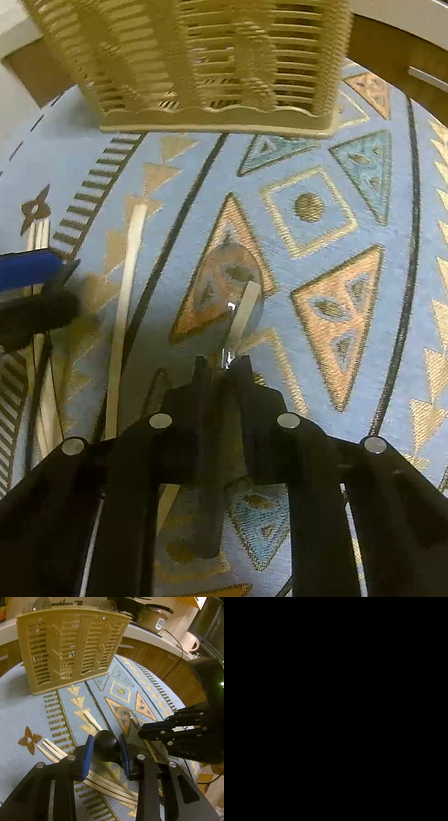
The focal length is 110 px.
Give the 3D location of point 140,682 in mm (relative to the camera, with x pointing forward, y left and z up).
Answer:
(271, -77, 70)

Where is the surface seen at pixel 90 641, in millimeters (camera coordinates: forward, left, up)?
(140, 32, 105)

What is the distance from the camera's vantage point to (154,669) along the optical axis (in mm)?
672

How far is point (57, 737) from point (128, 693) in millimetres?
169

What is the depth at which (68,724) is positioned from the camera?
0.15 meters

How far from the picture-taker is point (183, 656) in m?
0.66

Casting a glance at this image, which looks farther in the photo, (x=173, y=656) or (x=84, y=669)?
(x=173, y=656)

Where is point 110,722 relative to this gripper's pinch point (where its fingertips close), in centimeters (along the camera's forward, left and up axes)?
(4.8, -0.4, 1.4)

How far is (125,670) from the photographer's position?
0.918ft

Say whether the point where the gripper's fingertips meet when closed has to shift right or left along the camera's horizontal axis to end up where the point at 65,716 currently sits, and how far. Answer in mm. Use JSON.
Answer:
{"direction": "left", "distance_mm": 67}

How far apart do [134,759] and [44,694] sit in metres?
0.18

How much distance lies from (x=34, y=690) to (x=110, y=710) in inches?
5.70

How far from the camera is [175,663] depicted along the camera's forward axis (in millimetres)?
704

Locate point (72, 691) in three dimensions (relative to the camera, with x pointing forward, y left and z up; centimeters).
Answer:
(18.7, 7.3, 3.3)

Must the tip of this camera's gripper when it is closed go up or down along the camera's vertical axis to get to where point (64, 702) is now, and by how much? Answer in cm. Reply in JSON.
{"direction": "up", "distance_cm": 4.8}

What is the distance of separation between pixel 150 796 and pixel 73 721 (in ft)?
0.48

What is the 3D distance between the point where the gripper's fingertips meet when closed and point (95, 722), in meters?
0.04

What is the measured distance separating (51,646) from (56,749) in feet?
0.46

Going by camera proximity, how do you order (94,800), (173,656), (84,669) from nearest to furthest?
(94,800) < (84,669) < (173,656)

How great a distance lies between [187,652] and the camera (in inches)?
30.36

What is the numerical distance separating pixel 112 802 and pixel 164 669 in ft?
2.84

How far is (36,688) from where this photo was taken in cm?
14.7

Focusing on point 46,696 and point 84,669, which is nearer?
point 46,696

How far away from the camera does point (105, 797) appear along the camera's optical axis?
109 mm

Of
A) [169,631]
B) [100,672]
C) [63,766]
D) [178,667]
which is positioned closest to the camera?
[63,766]

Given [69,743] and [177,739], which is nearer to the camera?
[177,739]

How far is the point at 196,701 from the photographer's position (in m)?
0.75
